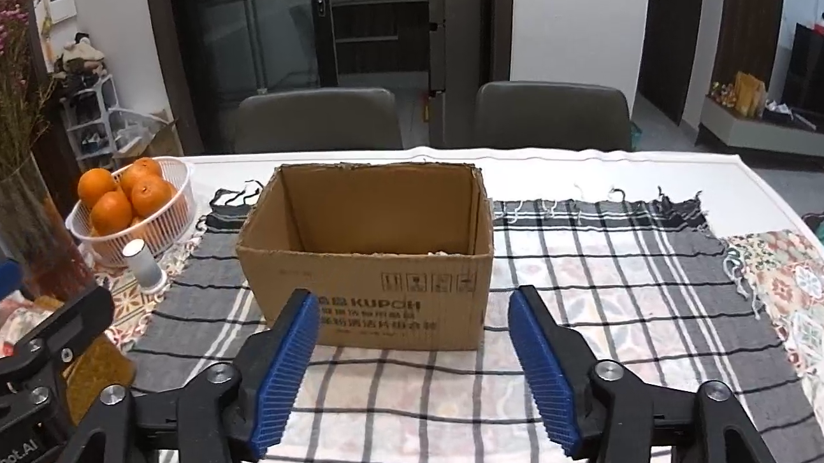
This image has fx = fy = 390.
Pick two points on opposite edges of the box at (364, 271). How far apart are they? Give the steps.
Real size ≈ 20.4 cm
Edges: (362, 347), (367, 165)
Size in pixels = √((367 - 362)² + (347 - 165)²) = 182 px
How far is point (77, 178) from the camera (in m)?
1.50
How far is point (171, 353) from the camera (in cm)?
38.9
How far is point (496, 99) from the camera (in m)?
0.81
